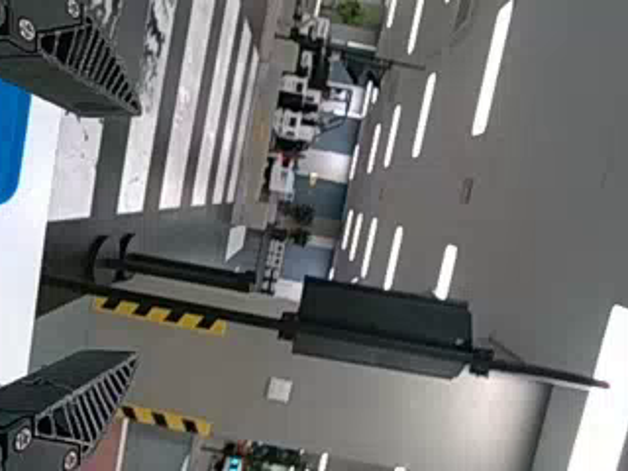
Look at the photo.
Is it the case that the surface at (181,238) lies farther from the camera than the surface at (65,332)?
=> Yes
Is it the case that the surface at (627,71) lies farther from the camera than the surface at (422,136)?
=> No
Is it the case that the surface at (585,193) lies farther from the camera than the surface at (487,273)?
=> No
